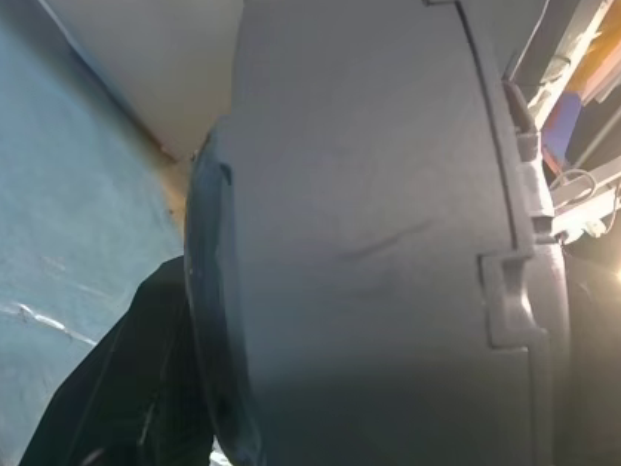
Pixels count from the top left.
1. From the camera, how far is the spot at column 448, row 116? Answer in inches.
It's roughly 2.8 inches from the lens.
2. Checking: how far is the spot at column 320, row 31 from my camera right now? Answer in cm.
Its depth is about 7.8 centimetres.
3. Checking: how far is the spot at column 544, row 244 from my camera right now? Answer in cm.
The spot at column 544, row 244 sits about 6.7 centimetres away.
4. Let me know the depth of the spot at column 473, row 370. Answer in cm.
Looks like 6.2 centimetres.
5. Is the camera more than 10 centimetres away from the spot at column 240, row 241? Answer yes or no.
no
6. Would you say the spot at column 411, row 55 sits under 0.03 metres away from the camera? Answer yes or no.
no
